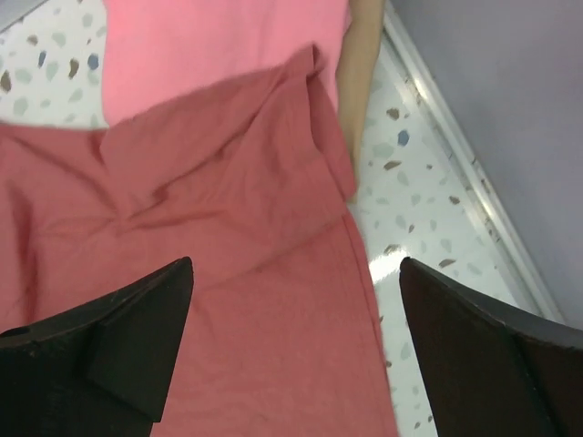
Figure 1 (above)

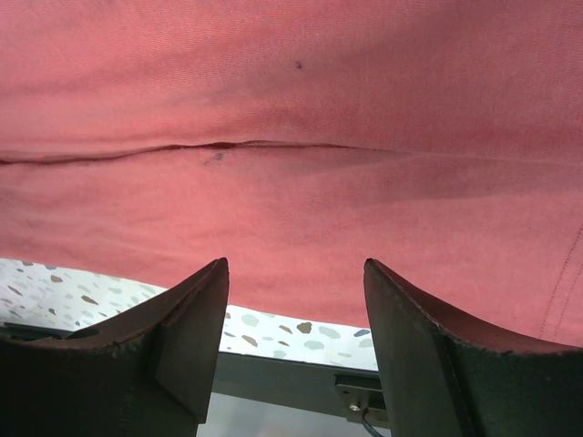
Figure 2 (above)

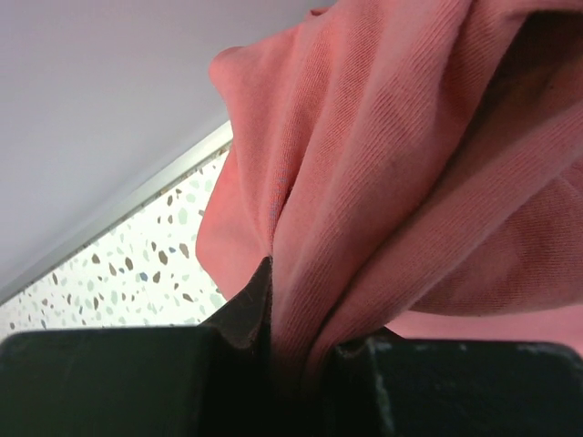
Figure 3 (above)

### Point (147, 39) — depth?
Around 226 millimetres.

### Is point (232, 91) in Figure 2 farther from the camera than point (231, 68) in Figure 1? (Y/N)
N.

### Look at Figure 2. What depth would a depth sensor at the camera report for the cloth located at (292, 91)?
Around 146 millimetres.

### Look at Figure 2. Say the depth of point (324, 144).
Around 157 millimetres.

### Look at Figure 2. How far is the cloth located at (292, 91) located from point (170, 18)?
Around 54 millimetres.

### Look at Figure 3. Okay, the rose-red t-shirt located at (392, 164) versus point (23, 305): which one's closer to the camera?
The rose-red t-shirt located at (392, 164).

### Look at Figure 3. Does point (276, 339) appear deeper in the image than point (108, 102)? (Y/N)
N.

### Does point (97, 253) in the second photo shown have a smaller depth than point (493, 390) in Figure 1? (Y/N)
N.

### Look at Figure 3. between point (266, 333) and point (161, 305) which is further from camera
Point (161, 305).

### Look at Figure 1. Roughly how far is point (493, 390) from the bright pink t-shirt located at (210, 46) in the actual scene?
Around 324 millimetres.

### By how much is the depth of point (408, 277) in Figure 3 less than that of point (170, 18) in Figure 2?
60 millimetres.

